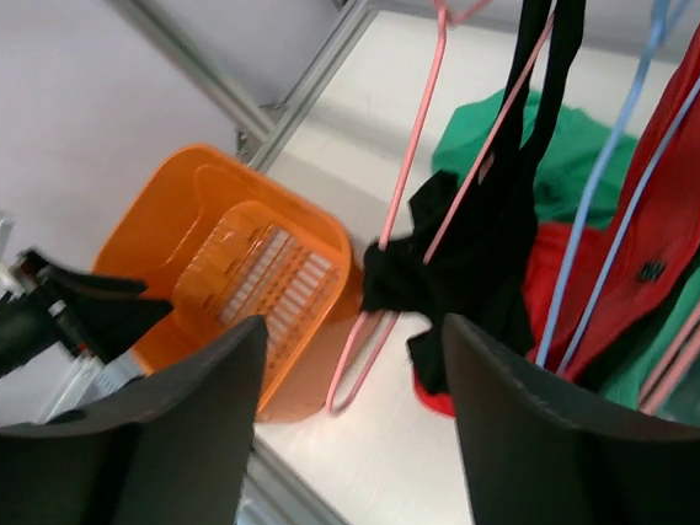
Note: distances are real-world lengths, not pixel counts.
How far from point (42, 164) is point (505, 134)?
2.084ft

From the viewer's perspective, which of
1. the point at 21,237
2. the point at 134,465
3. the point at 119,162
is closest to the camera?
the point at 134,465

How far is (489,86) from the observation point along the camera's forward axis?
0.71m

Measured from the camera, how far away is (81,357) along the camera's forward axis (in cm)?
44.6

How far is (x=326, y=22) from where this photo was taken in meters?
0.95

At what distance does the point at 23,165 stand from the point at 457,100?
2.048ft

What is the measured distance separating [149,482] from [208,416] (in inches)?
1.06

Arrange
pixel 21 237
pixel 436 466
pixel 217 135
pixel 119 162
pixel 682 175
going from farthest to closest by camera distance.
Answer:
1. pixel 217 135
2. pixel 119 162
3. pixel 21 237
4. pixel 436 466
5. pixel 682 175

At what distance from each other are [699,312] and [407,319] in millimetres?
399

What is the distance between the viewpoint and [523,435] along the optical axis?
0.266ft

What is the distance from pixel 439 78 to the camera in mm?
755

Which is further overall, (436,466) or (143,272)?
(143,272)

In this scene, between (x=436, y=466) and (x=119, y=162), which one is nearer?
(x=436, y=466)

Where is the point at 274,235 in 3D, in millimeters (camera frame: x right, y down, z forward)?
(-118, -42, 759)

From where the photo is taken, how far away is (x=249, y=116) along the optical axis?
30.14 inches

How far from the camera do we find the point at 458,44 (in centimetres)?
76.5

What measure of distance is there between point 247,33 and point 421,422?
69.7 centimetres

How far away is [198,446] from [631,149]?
62.7 centimetres

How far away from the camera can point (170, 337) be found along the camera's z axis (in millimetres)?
711

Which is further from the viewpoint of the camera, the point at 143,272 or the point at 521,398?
the point at 143,272

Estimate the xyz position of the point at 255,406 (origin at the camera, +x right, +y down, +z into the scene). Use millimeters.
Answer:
(-27, 42, 138)

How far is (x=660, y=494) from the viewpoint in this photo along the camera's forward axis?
4.9 cm

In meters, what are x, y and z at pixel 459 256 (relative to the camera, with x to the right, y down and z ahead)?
(0.094, -0.005, 0.409)
